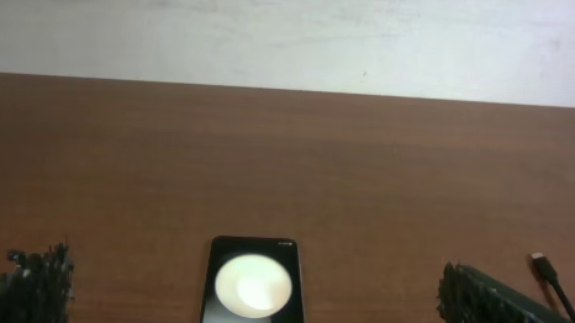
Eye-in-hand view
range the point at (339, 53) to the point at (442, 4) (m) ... 0.155
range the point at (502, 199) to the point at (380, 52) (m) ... 0.275
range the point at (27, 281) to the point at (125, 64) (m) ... 0.592
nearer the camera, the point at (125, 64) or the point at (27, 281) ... point at (27, 281)
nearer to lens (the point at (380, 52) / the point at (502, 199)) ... point at (502, 199)
